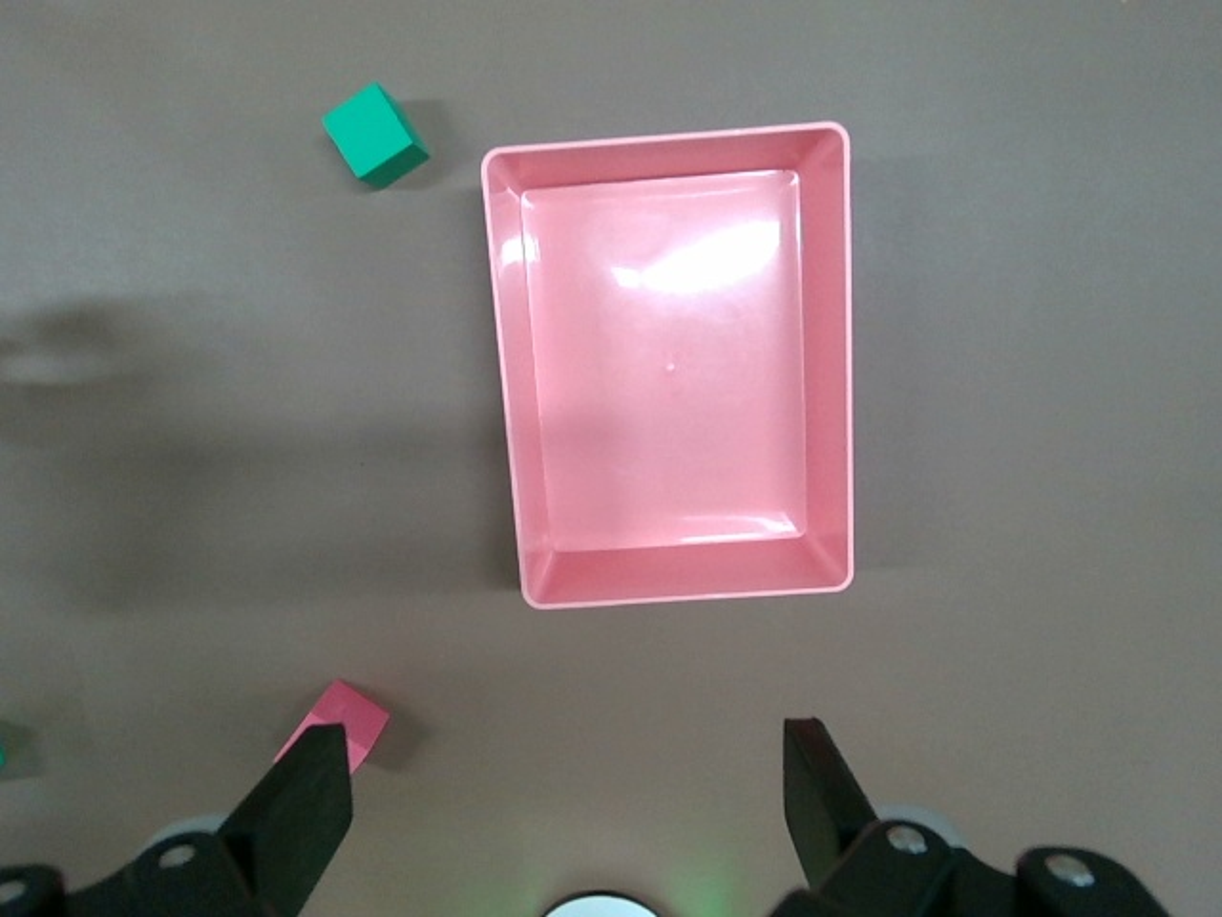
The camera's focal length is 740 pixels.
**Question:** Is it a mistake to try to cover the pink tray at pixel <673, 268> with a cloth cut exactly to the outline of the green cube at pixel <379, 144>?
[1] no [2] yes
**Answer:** [2]

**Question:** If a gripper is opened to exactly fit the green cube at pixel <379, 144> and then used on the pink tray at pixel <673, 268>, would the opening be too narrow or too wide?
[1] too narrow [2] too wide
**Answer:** [1]

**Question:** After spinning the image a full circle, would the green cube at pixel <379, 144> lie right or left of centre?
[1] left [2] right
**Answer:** [1]

